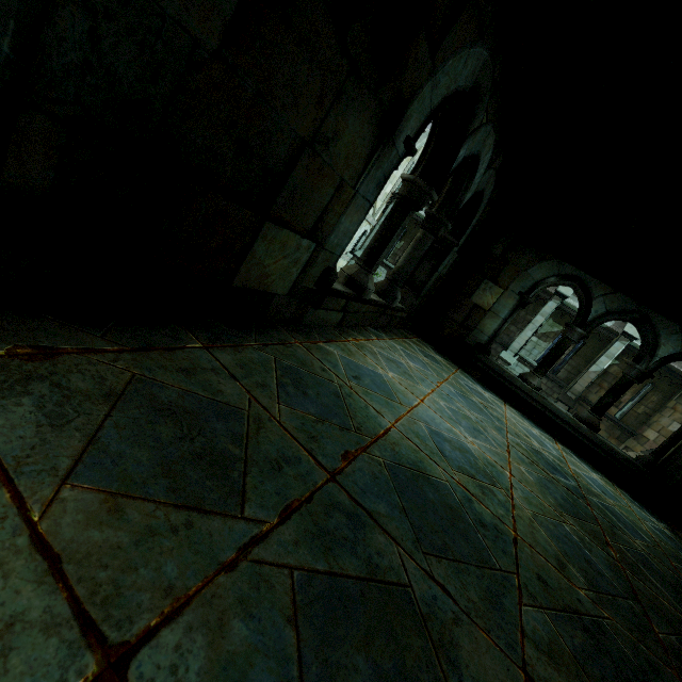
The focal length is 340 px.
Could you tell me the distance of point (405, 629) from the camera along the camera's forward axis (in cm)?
99

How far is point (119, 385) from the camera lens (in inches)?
45.3

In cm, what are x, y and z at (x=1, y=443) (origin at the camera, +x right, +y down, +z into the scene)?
(-79, 24, 79)

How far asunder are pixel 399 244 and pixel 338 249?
2102cm

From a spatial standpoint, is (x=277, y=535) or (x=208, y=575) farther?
(x=277, y=535)

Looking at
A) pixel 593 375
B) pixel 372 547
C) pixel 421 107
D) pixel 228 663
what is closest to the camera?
pixel 228 663

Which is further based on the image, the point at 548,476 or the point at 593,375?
the point at 593,375

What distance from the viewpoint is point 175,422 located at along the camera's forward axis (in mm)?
1150

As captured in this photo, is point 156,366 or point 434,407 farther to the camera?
point 434,407

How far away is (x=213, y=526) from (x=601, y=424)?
2243 cm

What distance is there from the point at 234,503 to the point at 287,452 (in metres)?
0.35

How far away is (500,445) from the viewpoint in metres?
3.19

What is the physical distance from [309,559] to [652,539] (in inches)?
171

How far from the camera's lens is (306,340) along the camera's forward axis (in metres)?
2.58

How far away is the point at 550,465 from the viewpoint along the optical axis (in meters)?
3.67

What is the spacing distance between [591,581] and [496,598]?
1.06 m

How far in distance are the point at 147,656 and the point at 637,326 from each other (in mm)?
6468

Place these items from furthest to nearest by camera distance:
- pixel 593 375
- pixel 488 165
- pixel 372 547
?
pixel 593 375
pixel 488 165
pixel 372 547

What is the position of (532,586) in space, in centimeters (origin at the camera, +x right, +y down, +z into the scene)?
(86, 111, 154)

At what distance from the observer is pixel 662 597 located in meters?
2.32

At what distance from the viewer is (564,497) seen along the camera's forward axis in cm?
298

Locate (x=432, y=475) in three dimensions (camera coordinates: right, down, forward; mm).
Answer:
(506, 749, 1894)

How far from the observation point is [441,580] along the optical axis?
1.24 metres
